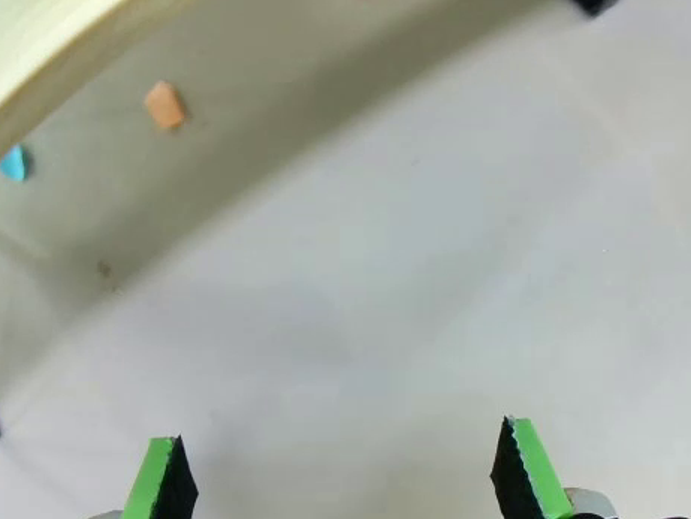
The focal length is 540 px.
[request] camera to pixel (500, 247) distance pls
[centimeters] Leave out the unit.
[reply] 23.7
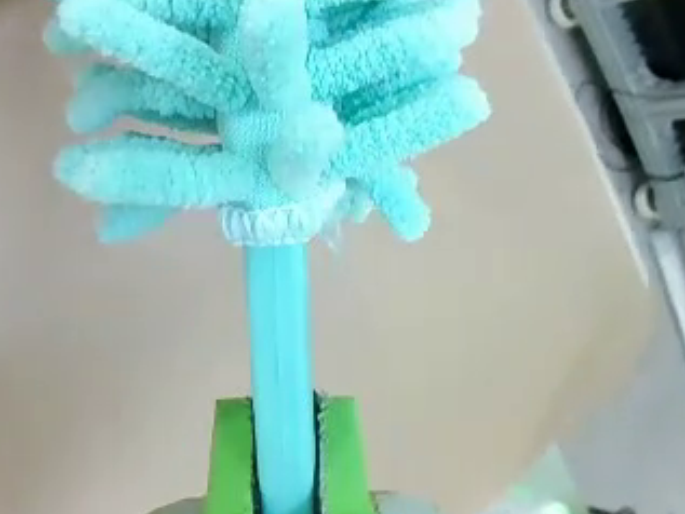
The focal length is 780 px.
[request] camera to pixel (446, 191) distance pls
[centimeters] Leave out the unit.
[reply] 47.3
